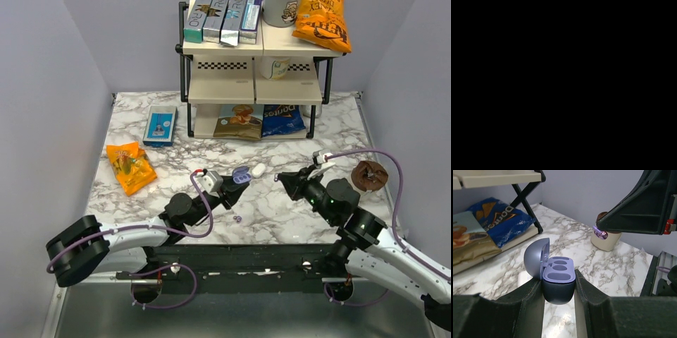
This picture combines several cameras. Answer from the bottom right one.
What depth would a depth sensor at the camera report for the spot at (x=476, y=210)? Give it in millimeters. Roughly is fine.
Approx. 543mm
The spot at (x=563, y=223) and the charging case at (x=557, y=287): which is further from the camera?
The spot at (x=563, y=223)
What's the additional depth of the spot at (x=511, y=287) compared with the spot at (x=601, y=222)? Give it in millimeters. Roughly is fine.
Approx. 168mm
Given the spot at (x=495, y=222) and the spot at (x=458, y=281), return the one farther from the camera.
The spot at (x=495, y=222)
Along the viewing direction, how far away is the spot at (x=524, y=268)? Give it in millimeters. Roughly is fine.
Approx. 426mm
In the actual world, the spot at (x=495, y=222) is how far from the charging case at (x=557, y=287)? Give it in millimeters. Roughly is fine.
Approx. 485mm
